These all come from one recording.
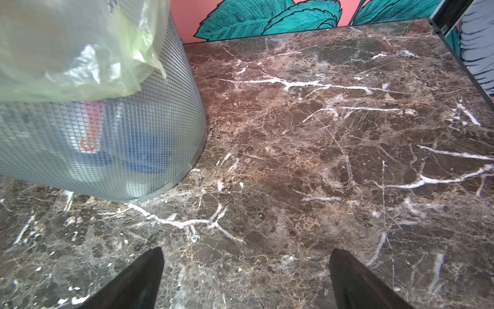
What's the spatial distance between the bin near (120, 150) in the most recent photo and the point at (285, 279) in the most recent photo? 214 mm
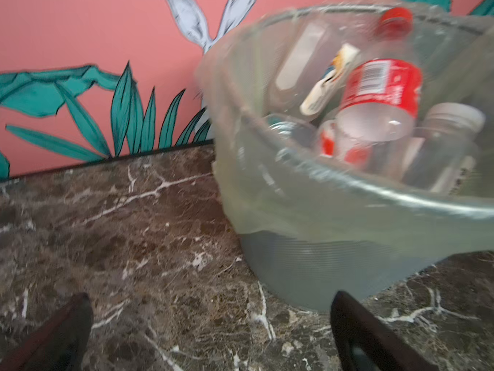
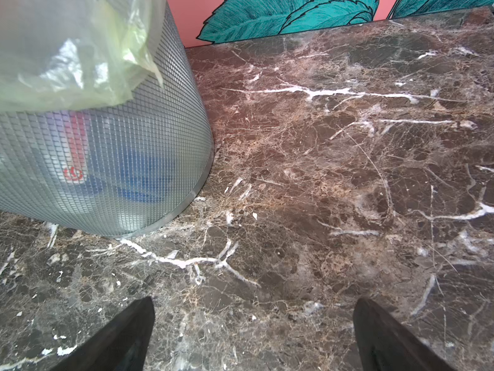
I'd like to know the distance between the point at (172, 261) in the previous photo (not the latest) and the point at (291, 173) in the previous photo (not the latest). 310 mm
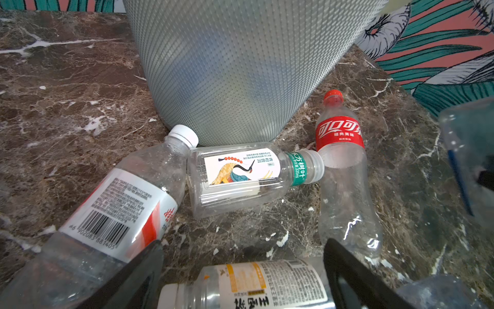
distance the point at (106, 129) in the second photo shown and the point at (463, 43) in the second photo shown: 551 mm
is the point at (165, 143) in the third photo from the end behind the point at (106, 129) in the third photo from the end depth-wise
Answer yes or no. Yes
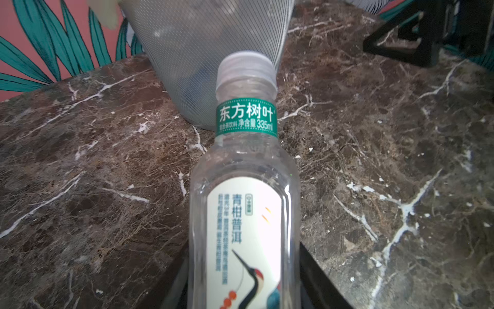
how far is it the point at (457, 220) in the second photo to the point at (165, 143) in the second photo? 524 mm
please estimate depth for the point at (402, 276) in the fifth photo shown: 211 mm
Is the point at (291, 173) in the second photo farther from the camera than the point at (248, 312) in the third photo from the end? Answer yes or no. No
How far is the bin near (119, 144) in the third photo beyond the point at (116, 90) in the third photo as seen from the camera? 55 mm
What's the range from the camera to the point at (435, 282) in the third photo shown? 183 mm
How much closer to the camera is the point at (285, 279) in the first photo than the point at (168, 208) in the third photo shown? 50 mm
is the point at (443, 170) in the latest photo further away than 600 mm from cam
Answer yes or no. No
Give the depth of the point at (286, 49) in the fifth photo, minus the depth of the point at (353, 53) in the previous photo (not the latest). -76 mm
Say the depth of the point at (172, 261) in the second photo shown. 389 mm
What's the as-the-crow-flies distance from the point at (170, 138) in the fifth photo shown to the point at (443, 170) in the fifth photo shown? 458 mm
